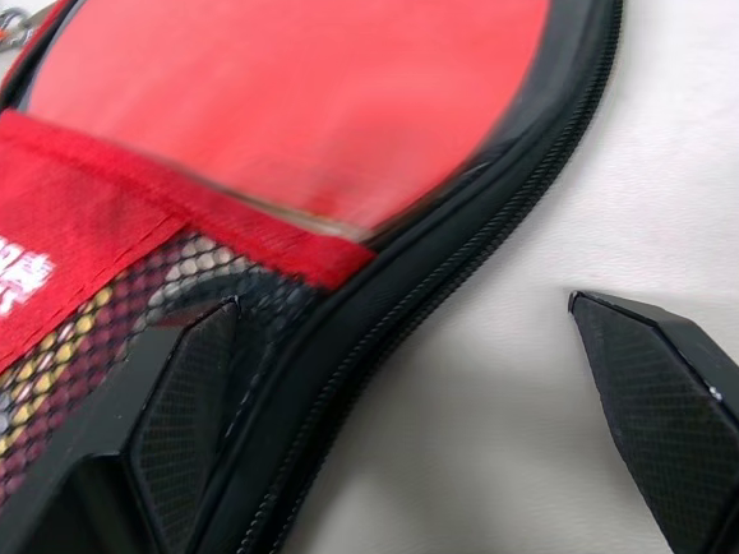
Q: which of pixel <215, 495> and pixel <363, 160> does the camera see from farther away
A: Pixel <363, 160> is further.
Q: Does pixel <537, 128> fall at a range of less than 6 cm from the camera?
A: nope
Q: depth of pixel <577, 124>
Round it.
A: Maybe 11 cm.
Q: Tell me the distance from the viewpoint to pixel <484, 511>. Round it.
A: 10 cm or so.
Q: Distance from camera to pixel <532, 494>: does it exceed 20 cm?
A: nope
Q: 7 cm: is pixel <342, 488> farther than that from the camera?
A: yep
